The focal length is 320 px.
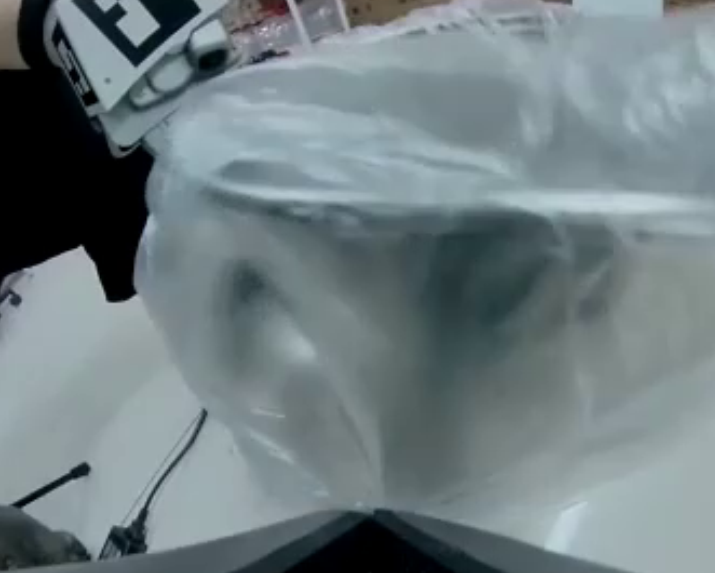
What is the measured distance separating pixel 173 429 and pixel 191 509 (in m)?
0.12

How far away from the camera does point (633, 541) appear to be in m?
0.17

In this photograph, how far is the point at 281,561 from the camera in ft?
0.20

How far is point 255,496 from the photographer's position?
0.31 metres

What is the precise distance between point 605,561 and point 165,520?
0.50m

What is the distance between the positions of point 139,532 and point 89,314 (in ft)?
1.98

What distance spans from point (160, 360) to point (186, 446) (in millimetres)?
193

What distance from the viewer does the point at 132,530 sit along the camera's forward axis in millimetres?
300

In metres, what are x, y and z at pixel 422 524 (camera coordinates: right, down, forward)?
(0.020, 0.074, 0.084)

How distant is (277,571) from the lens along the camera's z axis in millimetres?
55

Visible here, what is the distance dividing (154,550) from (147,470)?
0.12m

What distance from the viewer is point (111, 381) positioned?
520mm

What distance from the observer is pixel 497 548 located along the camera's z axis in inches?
2.55

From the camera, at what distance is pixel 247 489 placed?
1.043ft

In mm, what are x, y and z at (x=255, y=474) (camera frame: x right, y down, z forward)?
(-119, 209, 321)

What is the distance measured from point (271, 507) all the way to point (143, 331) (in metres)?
0.46

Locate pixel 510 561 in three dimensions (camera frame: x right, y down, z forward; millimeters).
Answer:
(38, 66, 57)

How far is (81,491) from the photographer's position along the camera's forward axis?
0.37m
